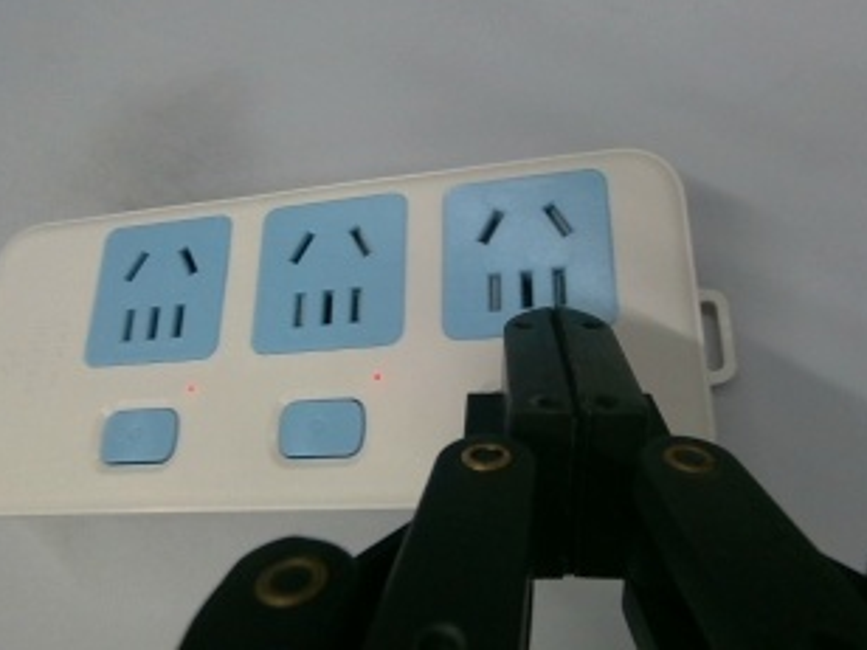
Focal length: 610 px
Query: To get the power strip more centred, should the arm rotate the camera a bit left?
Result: Yes.
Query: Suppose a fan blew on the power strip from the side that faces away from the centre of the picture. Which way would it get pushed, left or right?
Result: Right.
